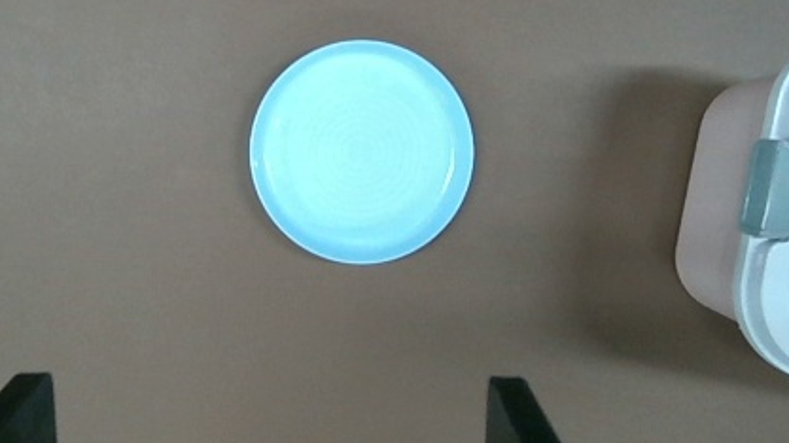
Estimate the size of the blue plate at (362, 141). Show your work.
True span ≈ 18.7 cm
Edge pixels: (282, 231), (440, 73)
Apparent span = sqrt((440 - 282)^2 + (231 - 73)^2) = 223 px
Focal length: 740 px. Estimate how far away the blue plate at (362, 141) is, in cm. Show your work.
Distance from the camera = focal length * true span / apparent span = 740 * 18.7 / 223 = 62.1 cm
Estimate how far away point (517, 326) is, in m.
0.628
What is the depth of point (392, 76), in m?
0.622
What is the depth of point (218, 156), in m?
0.625
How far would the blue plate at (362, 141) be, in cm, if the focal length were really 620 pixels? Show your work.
Distance from the camera = focal length * true span / apparent span = 620 * 18.7 / 223 = 52.0 cm
